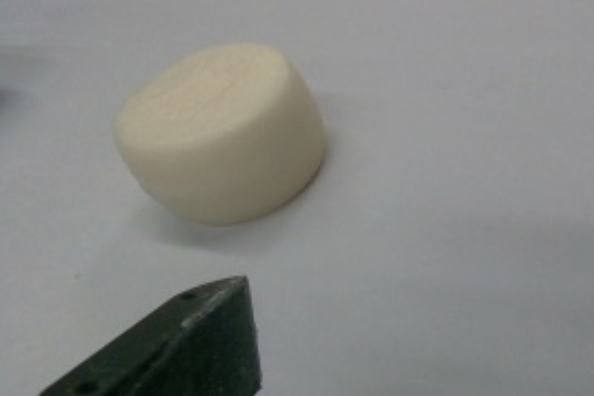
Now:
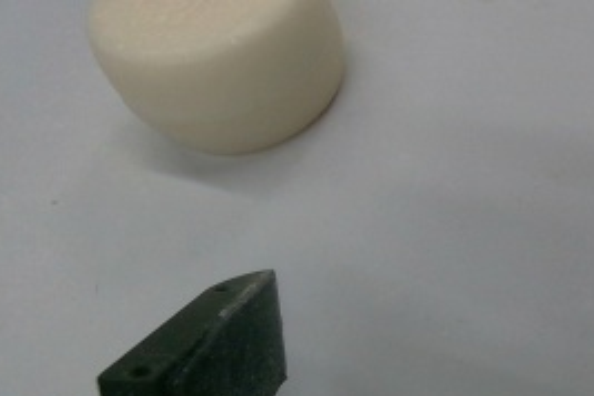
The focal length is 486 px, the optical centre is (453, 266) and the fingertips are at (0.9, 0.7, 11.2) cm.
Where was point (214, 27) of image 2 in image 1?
[214, 120]
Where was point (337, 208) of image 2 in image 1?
[318, 259]
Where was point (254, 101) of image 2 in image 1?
[247, 176]
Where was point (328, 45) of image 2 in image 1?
[309, 128]
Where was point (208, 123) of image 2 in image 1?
[208, 197]
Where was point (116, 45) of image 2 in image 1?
[136, 139]
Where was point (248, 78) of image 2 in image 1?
[241, 157]
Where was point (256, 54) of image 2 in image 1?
[248, 137]
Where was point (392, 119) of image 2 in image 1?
[366, 185]
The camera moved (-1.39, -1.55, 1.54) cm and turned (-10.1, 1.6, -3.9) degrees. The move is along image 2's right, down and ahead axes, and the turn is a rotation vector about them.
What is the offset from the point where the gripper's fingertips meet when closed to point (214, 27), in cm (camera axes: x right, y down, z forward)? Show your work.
In image 1: (214, 120)
Lens distortion: small
Without the rotation = (214, 120) rotated by (10.1, -1.6, 3.9) degrees = (192, -1)
Shift in y = -1 - 27 = -28 px
Pixels from centre = -1 - 266 = -267 px
Depth = (focal length * move down - pixels from centre * move ahead) / shift = (486 * (-1.55) - (-267) * 1.54) / (-28) = (-753.3 - (-411.18)) / (-28) = -342.12 / (-28) = 12.2 cm
Right of the camera = (x - centre x) * depth / focal length = (214 - 453) * 12.2 / 486 = -6.0 cm
Down from the camera = (y - centre y) * depth / focal length = (27 - 266) * 12.2 / 486 = -6.0 cm
Offset = (right, down, depth) - fingertips = (-6.0, -6.0, 12.2) - (0.9, 0.7, 11.2) = (-6.9, -6.7, 1.0) cm
Would the fingertips close on that exact spot? no
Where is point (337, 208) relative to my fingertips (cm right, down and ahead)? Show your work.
In image 1: (318, 259)
Lens distortion: small
Without the rotation = (318, 259) rotated by (10.1, -1.6, 3.9) degrees = (304, 162)
Shift in y = 162 - 208 = -46 px
Pixels from centre = 162 - 266 = -104 px
Depth = (focal length * move down - pixels from centre * move ahead) / shift = (486 * (-1.55) - (-104) * 1.54) / (-46) = (-753.3 - (-160.16)) / (-46) = -593.14 / (-46) = 12.9 cm
Right of the camera = (x - centre x) * depth / focal length = (337 - 453) * 12.9 / 486 = -3.1 cm
Down from the camera = (y - centre y) * depth / focal length = (208 - 266) * 12.9 / 486 = -1.5 cm
Offset = (right, down, depth) - fingertips = (-3.1, -1.5, 12.9) - (0.9, 0.7, 11.2) = (-4.0, -2.2, 1.7) cm
Would the fingertips close on that exact spot? no
